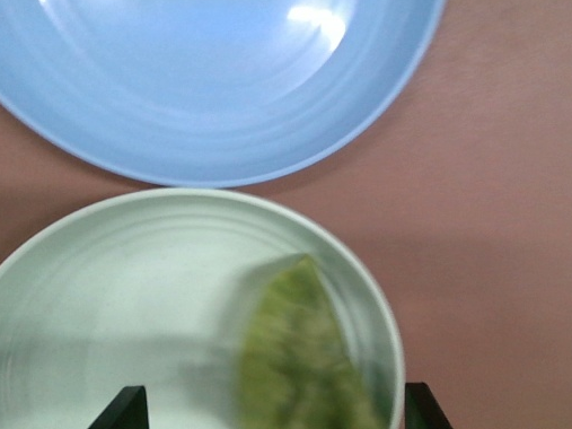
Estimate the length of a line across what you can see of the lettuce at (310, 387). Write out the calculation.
True span ≈ 6.3 cm
Edge pixels: (238, 419), (356, 368)
Span in the image = √((356 − 238)² + (419 − 368)²) = 129 px
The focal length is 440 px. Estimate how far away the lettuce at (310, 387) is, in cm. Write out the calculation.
Depth = focal length × true span / span in the image = 440 × 6.3 / 129 = 21.5 cm
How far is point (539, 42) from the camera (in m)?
0.21
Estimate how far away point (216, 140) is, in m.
0.19
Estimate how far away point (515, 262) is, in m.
0.24
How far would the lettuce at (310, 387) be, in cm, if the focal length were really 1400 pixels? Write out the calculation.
Depth = focal length × true span / span in the image = 1400 × 6.3 / 129 = 68.4 cm
